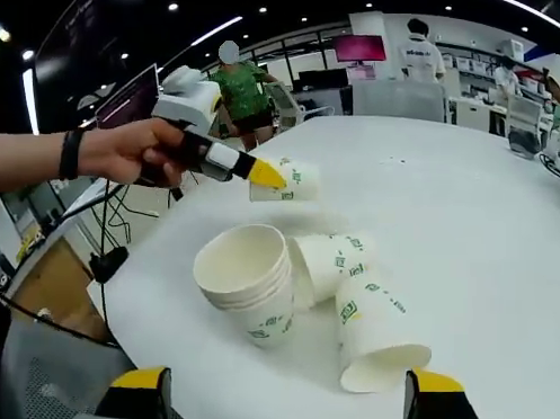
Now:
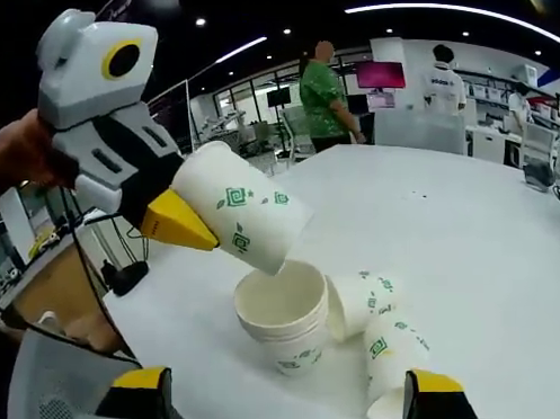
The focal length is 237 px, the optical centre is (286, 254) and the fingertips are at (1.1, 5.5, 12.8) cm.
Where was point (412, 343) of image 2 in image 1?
[385, 306]
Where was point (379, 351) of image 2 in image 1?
[349, 316]
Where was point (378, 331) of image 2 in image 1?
[348, 294]
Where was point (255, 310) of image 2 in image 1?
[213, 276]
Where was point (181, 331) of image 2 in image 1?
[158, 308]
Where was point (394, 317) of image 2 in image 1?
[366, 278]
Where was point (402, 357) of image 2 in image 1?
[374, 321]
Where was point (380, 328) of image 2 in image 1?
[350, 291]
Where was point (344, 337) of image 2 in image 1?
[314, 302]
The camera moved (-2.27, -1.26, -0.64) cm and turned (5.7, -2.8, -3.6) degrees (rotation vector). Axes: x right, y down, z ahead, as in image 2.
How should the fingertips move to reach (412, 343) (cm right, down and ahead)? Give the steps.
Same point in image 1: (385, 306)
Lens distortion: too large to triangulate
Depth by eye ≈ 16.0 cm
Right of the camera ≈ 10.1 cm
Down from the camera ≈ 7.1 cm
From the fingertips = (right, down, depth) - fingertips = (10.1, 7.1, 16.0) - (1.1, 5.5, 12.8) = (9.0, 1.6, 3.2) cm
Between the fingers? no
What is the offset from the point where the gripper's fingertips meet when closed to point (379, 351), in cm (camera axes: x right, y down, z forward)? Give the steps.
Same point in image 1: (349, 316)
Lens distortion: too large to triangulate
Depth by eye ≈ 16.9 cm
Right of the camera ≈ 7.5 cm
Down from the camera ≈ 7.9 cm
From the fingertips = (right, down, depth) - fingertips = (7.5, 7.9, 16.9) - (1.1, 5.5, 12.8) = (6.4, 2.4, 4.1) cm
Between the fingers? no
